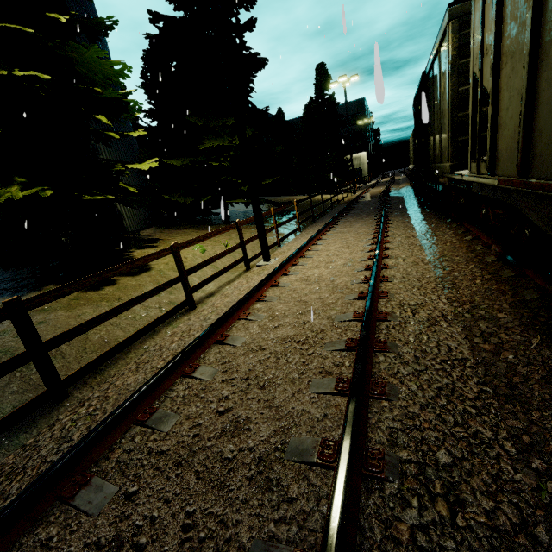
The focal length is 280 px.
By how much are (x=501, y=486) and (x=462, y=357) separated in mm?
1328

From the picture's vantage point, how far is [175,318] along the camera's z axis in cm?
530

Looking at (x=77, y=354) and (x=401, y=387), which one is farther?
(x=77, y=354)

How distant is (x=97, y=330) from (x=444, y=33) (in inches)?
388

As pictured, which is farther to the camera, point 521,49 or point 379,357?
point 521,49

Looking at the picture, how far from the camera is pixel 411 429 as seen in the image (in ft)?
6.77

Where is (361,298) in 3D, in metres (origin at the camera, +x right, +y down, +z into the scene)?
(1.34, 0.36, 4.31)

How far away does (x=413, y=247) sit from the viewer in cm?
666

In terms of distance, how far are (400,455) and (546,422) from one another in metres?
1.11

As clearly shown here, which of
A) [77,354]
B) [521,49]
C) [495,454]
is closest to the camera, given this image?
[495,454]

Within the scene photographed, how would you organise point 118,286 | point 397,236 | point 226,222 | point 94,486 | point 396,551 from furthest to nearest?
point 226,222
point 397,236
point 118,286
point 94,486
point 396,551

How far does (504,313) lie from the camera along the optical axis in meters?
3.29

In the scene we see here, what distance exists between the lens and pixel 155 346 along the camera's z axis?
14.3ft

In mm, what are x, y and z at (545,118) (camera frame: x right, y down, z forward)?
(2642, -1543, 2705)

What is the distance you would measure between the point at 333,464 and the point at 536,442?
1405 mm

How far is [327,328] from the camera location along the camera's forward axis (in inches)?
146

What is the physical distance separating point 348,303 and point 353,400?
2.28 m

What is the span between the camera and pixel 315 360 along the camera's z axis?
10.2ft

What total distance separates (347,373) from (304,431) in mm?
776

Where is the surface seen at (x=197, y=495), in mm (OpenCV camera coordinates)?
(-539, 1515, 1904)

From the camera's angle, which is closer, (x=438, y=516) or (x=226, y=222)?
(x=438, y=516)

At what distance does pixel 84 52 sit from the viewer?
5.75m

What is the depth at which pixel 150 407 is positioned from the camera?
2740mm
